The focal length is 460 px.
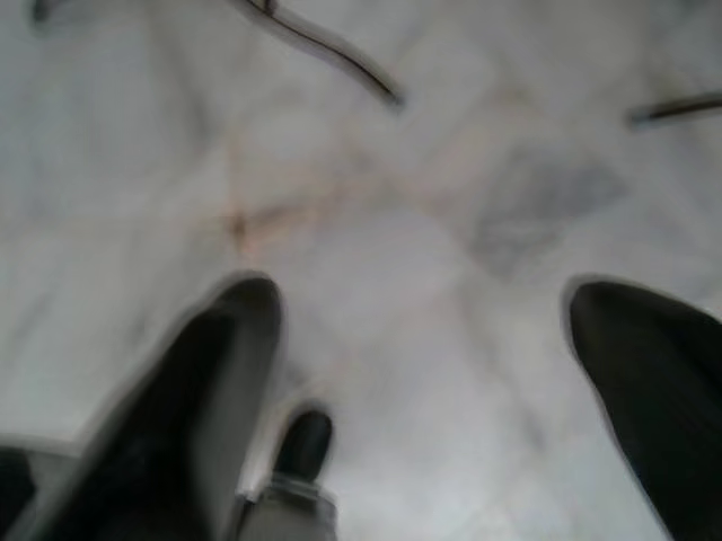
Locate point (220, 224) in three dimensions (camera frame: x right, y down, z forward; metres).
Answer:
(-0.224, -0.065, 0.722)

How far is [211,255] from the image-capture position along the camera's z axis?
0.71m

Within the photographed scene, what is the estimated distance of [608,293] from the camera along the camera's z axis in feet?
0.29

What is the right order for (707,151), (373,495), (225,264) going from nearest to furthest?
(373,495) → (225,264) → (707,151)

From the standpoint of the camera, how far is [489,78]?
790 mm

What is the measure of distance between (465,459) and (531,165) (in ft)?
1.57

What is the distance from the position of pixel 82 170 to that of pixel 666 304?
0.91m

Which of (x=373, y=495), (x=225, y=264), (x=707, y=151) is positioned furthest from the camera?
(x=707, y=151)

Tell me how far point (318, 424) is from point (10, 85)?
0.82 meters

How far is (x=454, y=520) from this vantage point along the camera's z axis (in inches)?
24.02

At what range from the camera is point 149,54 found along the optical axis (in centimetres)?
81.4

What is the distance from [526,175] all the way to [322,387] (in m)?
0.48

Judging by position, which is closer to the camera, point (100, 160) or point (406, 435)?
point (406, 435)

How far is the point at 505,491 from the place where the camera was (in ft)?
2.02

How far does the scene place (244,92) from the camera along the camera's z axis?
78.5 cm

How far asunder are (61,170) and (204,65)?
1.021 feet

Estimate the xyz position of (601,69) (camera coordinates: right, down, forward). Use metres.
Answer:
(0.424, -0.348, 0.797)

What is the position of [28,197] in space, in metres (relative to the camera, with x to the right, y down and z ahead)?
(-0.580, -0.119, 0.787)

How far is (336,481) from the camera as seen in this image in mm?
626

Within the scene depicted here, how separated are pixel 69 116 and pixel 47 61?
11.9cm

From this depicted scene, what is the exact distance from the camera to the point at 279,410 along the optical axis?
2.134ft

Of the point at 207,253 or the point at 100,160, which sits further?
the point at 100,160
